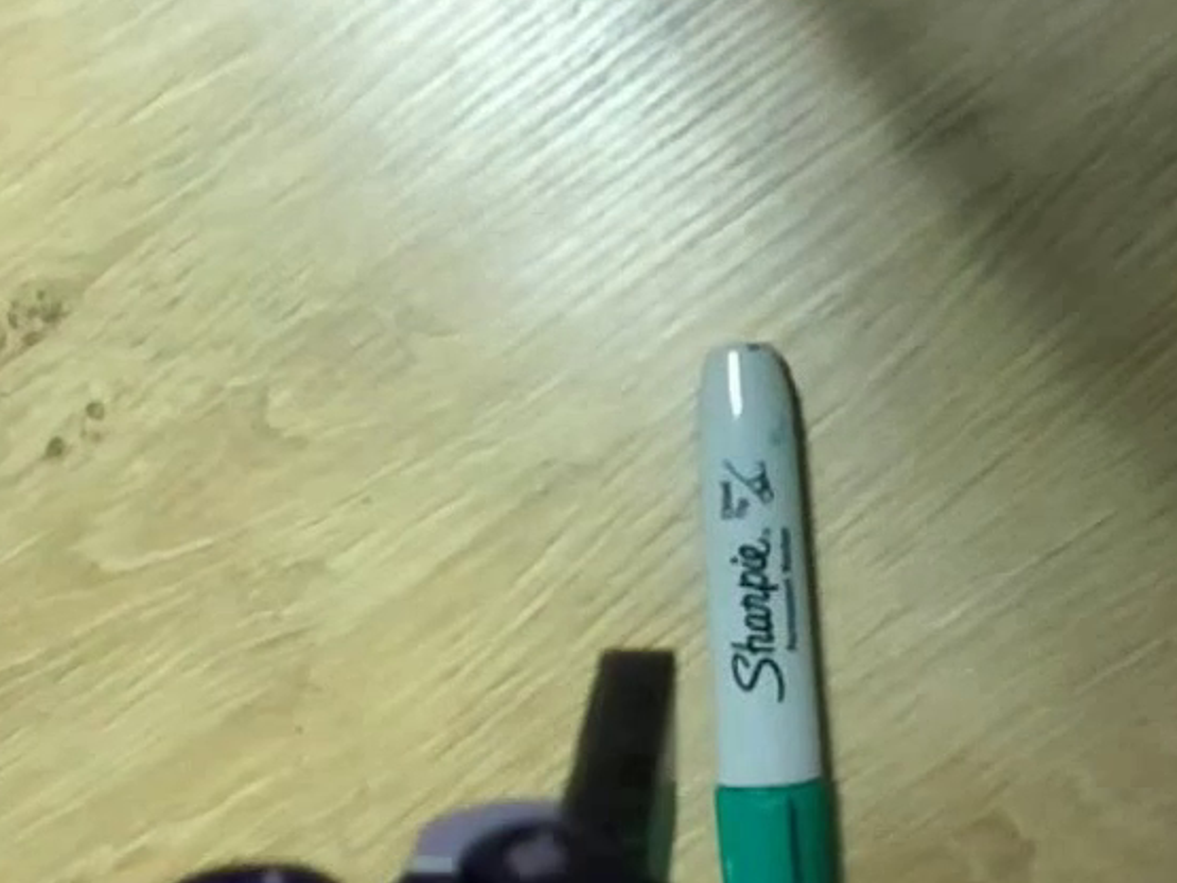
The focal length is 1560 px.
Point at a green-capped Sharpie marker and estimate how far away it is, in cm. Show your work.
Pixel: (758, 591)
Edge pixels: (708, 651), (820, 644)
Span in the image = sqrt((820 - 708)^2 + (651 - 644)^2) = 112 px
Real span: about 2.3 cm
Distance from the camera = focal length * real span / span in the image = 1560 * 2.3 / 112 = 32.0 cm
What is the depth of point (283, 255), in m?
0.324
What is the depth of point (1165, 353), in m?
0.311
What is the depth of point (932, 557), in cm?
31.8
